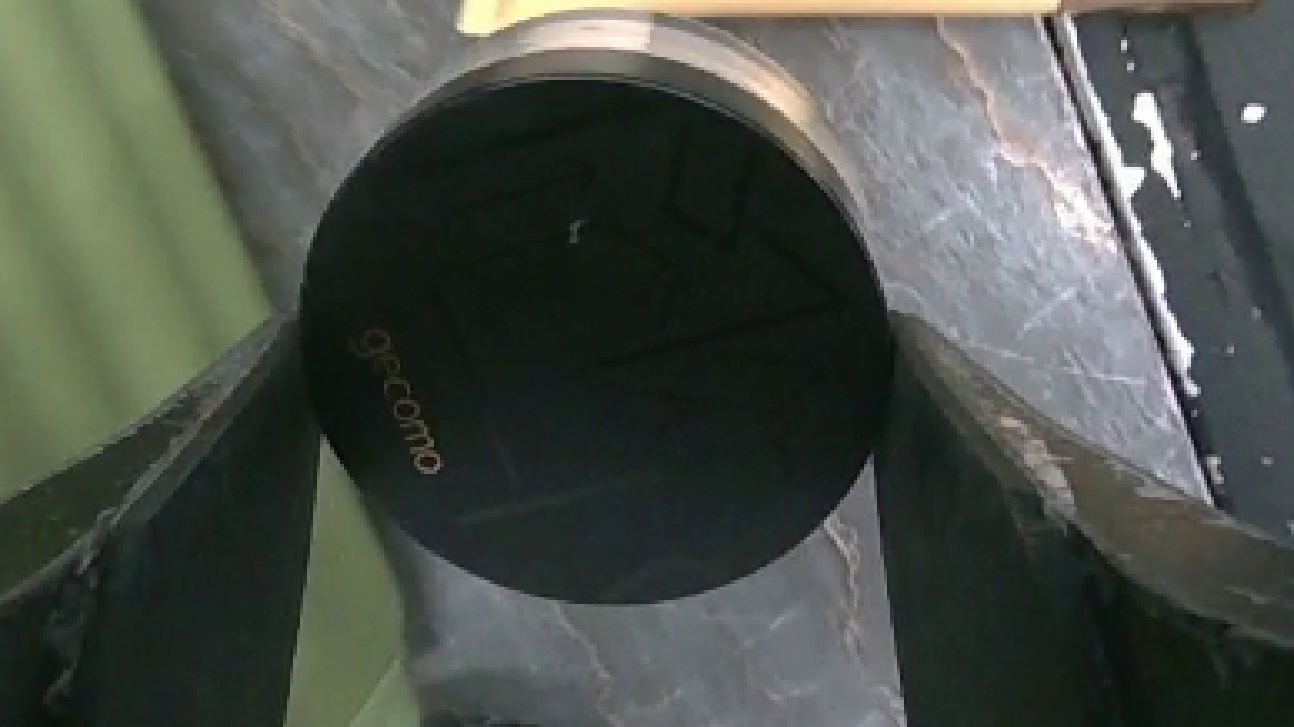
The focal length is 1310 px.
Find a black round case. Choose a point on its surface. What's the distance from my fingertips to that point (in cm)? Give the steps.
Where the fingertips would meet: pixel (597, 342), depth: about 14.9 cm
Black round case: pixel (598, 311), depth: about 13.1 cm
Forward = object depth - fingertip depth = 13.1 - 14.9 = -1.8 cm
Right of the fingertips: about 0.0 cm
Down from the fingertips: about -0.5 cm
Distance = sqrt(forward^2 + right^2 + down^2) = sqrt((-1.8)^2 + 0.0^2 + (-0.5)^2) = 1.9 cm
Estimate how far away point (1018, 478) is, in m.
0.096
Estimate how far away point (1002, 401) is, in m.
0.113
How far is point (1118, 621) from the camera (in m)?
0.076
